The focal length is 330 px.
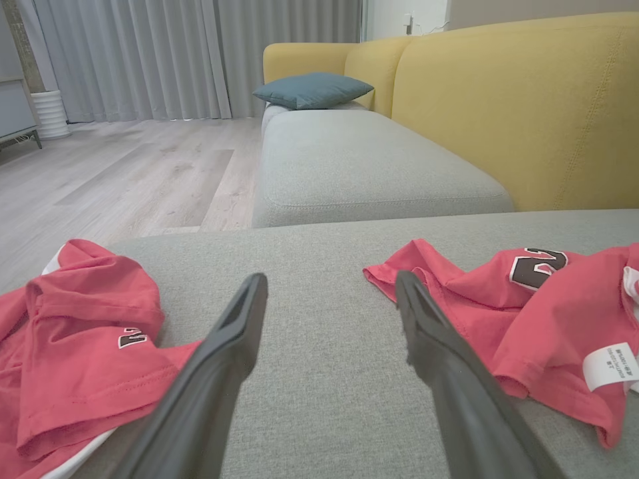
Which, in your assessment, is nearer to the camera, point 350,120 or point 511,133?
point 511,133

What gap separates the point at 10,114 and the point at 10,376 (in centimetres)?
295.0

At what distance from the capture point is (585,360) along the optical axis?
0.703 feet

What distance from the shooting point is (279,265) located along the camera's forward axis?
373 millimetres

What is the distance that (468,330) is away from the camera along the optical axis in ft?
0.809

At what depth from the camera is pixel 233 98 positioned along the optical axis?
139.91 inches

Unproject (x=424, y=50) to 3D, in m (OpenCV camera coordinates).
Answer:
(0.405, -0.730, 1.263)

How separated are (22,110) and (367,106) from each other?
2459 millimetres

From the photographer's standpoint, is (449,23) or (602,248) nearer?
(602,248)

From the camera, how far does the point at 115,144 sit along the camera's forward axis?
8.409 ft

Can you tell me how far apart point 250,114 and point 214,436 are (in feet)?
12.836

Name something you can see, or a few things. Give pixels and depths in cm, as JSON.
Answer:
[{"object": "blue pillow", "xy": [309, 90], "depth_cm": 165.1}]

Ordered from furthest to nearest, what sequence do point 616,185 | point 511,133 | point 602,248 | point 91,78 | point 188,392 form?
point 91,78, point 511,133, point 616,185, point 602,248, point 188,392

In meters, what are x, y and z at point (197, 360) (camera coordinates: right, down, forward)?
(-0.027, 0.027, 0.071)

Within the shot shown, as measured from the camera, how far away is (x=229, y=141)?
2620 millimetres

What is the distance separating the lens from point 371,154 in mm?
818

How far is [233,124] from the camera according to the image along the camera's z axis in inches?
129.74

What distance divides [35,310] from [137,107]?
3.917 metres
